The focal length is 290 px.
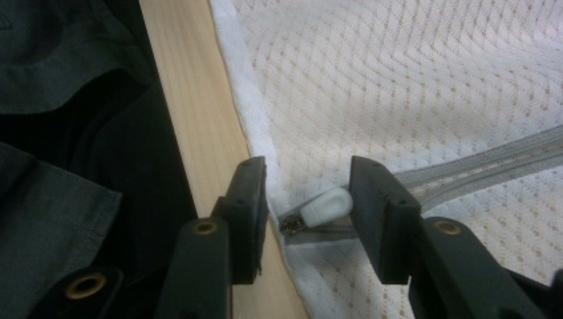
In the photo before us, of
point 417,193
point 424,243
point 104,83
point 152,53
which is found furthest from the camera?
point 104,83

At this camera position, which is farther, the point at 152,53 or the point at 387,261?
the point at 152,53

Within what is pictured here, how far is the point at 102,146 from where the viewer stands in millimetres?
175

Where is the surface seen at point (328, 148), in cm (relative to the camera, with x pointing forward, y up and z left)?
(12.9, 0.5, -2.1)

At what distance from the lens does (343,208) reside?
0.093 m

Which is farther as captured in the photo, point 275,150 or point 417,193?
point 275,150

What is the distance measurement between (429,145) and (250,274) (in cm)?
9.9

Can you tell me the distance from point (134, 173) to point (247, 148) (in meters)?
0.082

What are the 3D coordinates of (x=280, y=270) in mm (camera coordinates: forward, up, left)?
(120, -46, 0)

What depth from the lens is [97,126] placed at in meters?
0.177

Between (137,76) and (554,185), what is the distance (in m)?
0.229

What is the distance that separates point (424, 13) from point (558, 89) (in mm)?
70

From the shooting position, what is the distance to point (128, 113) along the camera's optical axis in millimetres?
180

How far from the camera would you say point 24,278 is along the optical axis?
15.0 cm

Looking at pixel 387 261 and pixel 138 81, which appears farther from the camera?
pixel 138 81

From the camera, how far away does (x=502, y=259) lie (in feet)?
0.376

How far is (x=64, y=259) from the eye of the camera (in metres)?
0.154

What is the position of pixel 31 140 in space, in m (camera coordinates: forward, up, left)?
(0.166, 0.011, 0.144)

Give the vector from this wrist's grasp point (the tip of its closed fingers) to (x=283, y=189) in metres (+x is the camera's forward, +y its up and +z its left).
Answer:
(0.014, -0.007, 0.008)

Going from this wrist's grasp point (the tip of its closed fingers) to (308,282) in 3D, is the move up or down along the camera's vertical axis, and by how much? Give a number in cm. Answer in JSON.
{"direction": "down", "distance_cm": 4.4}

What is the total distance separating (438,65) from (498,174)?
5.7cm

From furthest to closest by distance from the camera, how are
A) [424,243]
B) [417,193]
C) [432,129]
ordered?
[432,129], [417,193], [424,243]

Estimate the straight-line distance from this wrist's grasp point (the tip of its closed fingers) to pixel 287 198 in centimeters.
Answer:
1.7

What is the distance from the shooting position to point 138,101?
182mm

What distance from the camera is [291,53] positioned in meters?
0.142

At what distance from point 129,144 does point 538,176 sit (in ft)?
0.690

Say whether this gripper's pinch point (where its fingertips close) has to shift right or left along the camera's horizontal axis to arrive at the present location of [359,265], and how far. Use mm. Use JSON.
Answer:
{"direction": "right", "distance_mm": 22}
